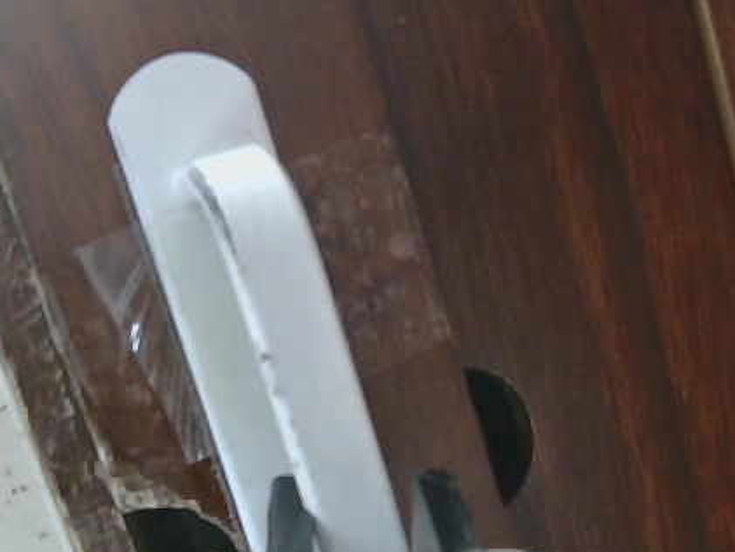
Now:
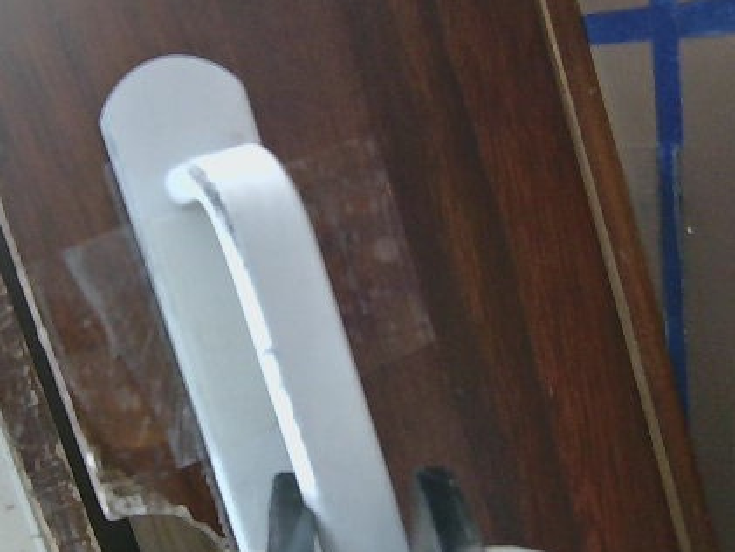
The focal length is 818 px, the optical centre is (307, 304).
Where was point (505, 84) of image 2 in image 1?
[635, 20]
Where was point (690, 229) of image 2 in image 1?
out of view
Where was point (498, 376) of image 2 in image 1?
[621, 376]
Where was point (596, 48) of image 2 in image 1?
out of view
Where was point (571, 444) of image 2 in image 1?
[707, 457]
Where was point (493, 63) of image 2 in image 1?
out of view
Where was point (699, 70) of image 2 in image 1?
out of view
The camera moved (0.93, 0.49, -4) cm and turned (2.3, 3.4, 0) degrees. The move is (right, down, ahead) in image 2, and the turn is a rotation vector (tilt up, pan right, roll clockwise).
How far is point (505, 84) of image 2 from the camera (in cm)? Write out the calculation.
Match in image 1: (635, 20)
Lens distortion: small
Without the rotation = (635, 20) rotated by (-2.3, -3.4, 0) degrees = (576, 62)
Disparity in x = 576 - 505 = 71 px
Pixels from centre = 576 - 307 = 269 px
Depth = (focal length * move right - pixels from centre * move ahead) / disparity = (818 * 0.93 - 269 * (-4)) / 71 = (760.74 - (-1076)) / 71 = 1836.74 / 71 = 25.9 cm
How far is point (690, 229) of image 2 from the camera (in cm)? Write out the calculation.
Match in image 1: out of view, so can't triangulate
Depth ~ 24.9 cm
